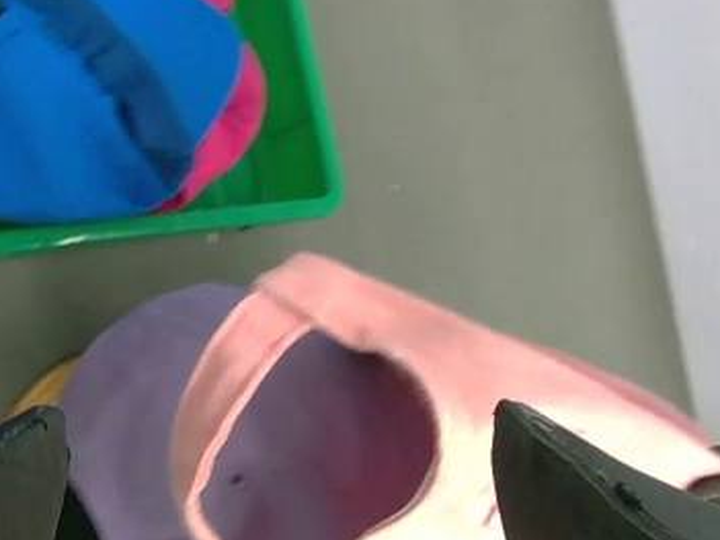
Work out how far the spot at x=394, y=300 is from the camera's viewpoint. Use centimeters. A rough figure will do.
21 cm

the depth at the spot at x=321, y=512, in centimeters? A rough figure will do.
23 cm

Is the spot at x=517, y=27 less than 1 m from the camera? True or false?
true

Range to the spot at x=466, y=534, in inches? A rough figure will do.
8 in

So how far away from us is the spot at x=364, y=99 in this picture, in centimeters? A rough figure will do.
62 cm

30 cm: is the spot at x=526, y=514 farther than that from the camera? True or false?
false

